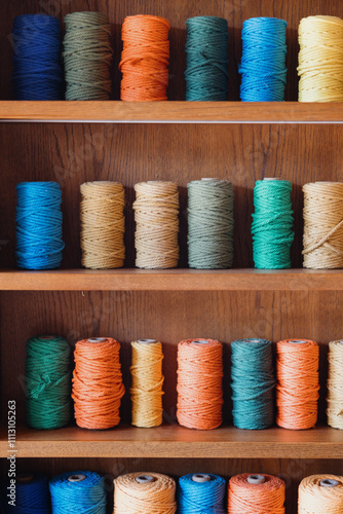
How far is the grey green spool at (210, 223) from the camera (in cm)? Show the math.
Endpoints: (210, 178), (210, 269)
Real size ≈ 22.9 cm
Apparent size = 269 − 178 = 91 px
Focal length ≈ 630 px
Depth = focal length × real size / apparent size = 630 × 22.9 / 91 = 158.5 cm
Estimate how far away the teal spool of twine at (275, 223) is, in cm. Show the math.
Endpoints: (272, 179), (272, 269)
Real size ≈ 22.8 cm
Apparent size = 269 − 179 = 90 px
Depth = focal length × real size / apparent size = 630 × 22.8 / 90 = 159.6 cm
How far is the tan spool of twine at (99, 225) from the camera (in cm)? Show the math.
Endpoints: (102, 181), (103, 268)
Real size ≈ 22.3 cm
Apparent size = √((103 − 102)² + (268 − 181)²) = 87 px
Depth = focal length × real size / apparent size = 630 × 22.3 / 87 = 161.5 cm
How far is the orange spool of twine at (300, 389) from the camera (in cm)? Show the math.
Endpoints: (297, 339), (297, 429)
Real size ≈ 23.3 cm
Apparent size = 429 − 339 = 90 px
Depth = focal length × real size / apparent size = 630 × 23.3 / 90 = 163.1 cm
